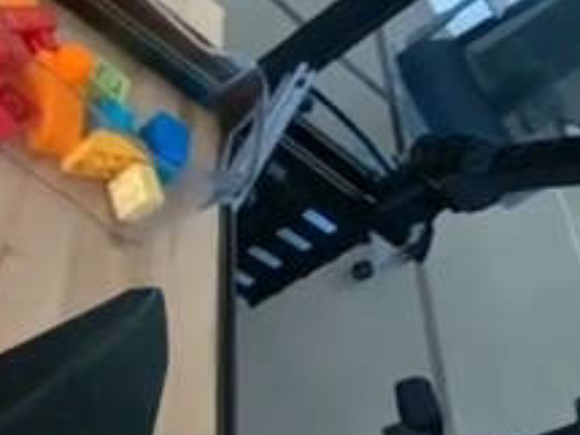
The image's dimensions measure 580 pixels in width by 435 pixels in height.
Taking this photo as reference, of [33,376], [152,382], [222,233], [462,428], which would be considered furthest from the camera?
[462,428]

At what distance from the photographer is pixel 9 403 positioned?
7.8cm

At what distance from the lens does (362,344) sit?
2492mm

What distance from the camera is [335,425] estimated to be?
2.208m

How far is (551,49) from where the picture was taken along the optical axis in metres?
2.722

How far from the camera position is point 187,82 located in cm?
82.9

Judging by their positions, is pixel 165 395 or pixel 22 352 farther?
pixel 165 395

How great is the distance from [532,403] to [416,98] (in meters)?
1.224

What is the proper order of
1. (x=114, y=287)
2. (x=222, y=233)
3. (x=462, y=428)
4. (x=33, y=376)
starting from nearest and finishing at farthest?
(x=33, y=376), (x=114, y=287), (x=222, y=233), (x=462, y=428)

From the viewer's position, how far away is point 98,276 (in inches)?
25.17

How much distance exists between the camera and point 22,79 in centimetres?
63.0

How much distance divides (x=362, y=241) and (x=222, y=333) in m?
0.325

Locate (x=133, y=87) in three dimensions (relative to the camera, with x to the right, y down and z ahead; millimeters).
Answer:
(-134, -114, 787)

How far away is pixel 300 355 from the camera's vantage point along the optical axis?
7.404ft

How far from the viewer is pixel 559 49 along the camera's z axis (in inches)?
106.72

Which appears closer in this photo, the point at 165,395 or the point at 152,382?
the point at 152,382

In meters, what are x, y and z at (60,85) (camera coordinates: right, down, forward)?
(-0.160, -0.095, 0.644)

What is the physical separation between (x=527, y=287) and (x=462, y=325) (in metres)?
0.753

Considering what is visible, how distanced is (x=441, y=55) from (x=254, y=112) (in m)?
2.066

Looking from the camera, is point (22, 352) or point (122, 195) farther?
point (122, 195)

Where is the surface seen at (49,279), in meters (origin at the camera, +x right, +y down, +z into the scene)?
(-0.155, 0.040, 0.606)

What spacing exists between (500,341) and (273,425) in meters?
1.397

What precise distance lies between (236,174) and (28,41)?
21.1 cm
